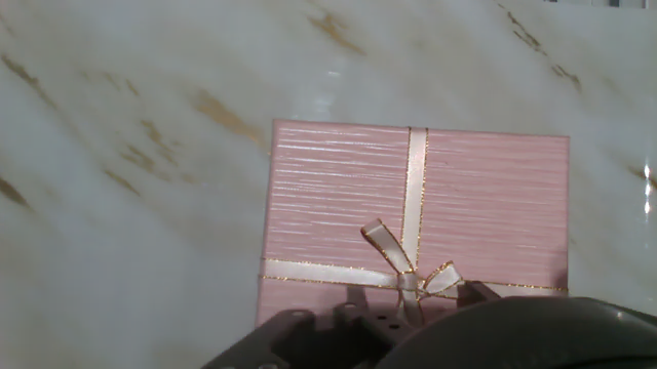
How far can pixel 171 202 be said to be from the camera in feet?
0.993

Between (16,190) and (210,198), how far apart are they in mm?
124

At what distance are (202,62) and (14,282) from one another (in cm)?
18.5

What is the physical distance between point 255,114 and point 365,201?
0.121 metres

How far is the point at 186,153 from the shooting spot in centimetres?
30.7

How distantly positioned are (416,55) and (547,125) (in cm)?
10.1

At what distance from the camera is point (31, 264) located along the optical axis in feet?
0.968

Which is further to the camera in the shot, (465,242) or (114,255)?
(114,255)

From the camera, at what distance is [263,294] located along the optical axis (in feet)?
0.740

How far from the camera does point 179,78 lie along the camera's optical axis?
312mm

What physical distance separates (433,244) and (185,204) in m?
0.165

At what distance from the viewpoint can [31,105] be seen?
306mm

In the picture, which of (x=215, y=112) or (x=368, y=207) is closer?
(x=368, y=207)

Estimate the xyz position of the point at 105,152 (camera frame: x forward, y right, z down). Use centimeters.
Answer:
(30.5, -15.0, -2.2)

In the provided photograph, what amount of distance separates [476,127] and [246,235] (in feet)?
0.558

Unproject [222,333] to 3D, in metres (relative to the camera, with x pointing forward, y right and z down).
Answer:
(0.295, -0.071, 0.093)

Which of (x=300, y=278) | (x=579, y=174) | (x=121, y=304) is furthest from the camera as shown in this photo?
(x=579, y=174)

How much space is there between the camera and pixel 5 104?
1.004 feet

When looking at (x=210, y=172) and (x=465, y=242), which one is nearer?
(x=465, y=242)

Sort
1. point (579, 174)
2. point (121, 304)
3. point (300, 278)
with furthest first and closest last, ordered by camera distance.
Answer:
point (579, 174), point (121, 304), point (300, 278)

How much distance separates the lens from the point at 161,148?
0.306 meters

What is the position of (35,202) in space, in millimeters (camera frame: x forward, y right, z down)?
(299, -192, 10)

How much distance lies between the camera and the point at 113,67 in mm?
311
